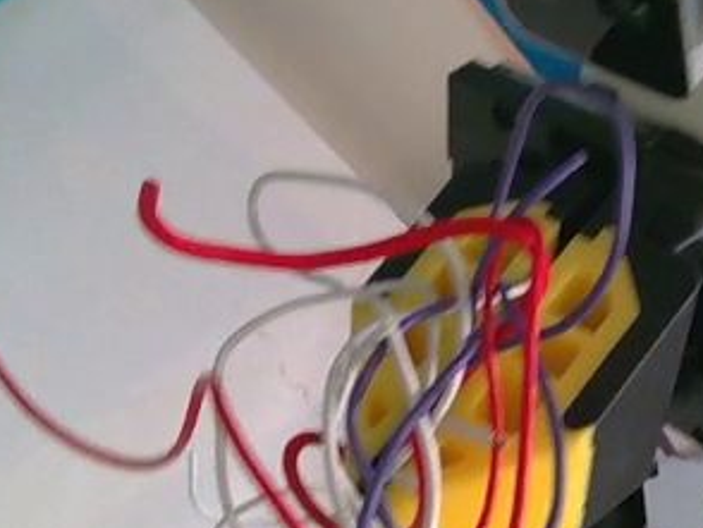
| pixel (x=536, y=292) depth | 15.6 cm. |
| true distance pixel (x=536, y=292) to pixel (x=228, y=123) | 47.4 cm. |
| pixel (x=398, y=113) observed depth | 72.0 cm. |
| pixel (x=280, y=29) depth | 70.9 cm. |
